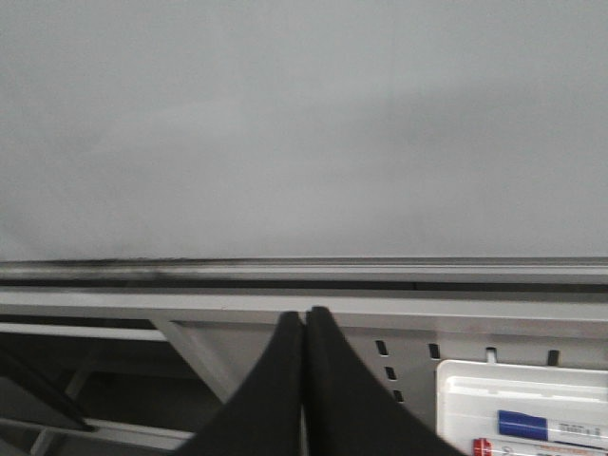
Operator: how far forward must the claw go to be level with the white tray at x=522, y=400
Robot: 170 mm
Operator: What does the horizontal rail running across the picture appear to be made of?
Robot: The rail appears to be made of metal.
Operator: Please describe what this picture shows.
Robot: The picture shows a blank, pale board-like surface with a rail along its lower edge, a white tray holding markers at the lower right, and a dark, blurred gripper at the bottom centre.
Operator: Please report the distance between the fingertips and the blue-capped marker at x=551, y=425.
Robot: 281 mm
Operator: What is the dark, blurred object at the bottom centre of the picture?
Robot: It appears to be the gripper of the device carrying the camera.
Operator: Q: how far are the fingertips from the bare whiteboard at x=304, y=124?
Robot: 128 mm
